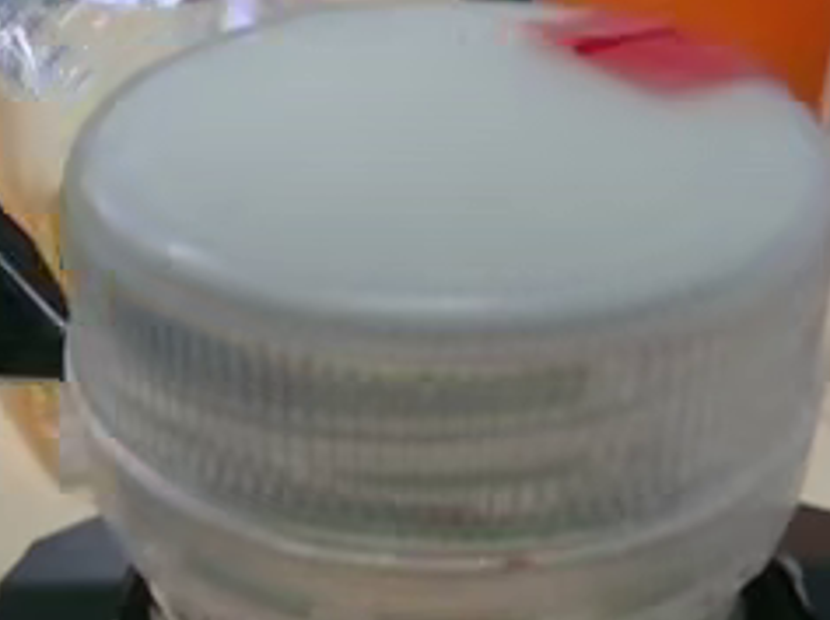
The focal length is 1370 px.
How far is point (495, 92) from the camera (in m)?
0.070
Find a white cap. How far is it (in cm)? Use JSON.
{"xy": [450, 306], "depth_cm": 5.6}
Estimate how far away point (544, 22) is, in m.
0.079
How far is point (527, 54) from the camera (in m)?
0.075
